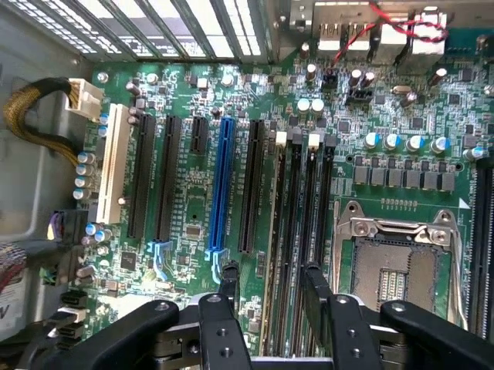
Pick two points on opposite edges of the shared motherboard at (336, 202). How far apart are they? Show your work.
True size ≈ 27.1 cm
Opposite edges: (75, 196), (481, 206)
Size in the image = √((481 - 75)² + (206 - 196)²) = 406 px
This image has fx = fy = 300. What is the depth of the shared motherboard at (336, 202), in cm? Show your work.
Distance = focal length × true size / size in the image = 300 × 27.1 / 406 = 20.0 cm
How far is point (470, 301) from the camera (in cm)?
18.1
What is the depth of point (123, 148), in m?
0.221
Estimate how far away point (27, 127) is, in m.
0.181
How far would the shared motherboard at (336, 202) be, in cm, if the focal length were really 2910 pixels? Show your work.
Distance = focal length × true size / size in the image = 2910 × 27.1 / 406 = 194.2 cm
